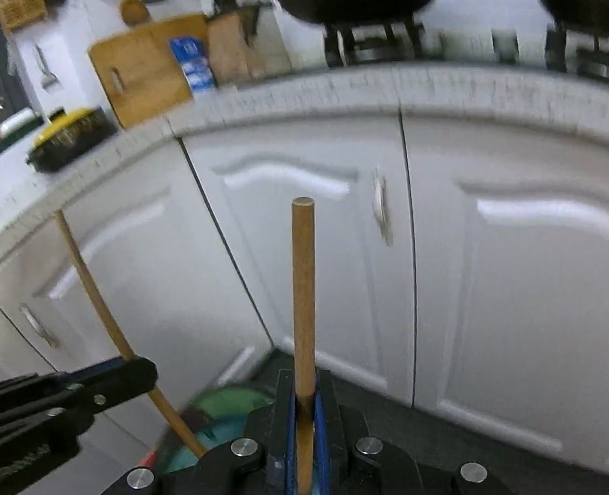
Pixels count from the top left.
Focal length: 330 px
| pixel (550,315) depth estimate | 35.1 cm |
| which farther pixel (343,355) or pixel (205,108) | Pixel (343,355) |
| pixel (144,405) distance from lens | 63.3 cm |
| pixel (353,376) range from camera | 77.4 cm |
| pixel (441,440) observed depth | 63.0 cm |
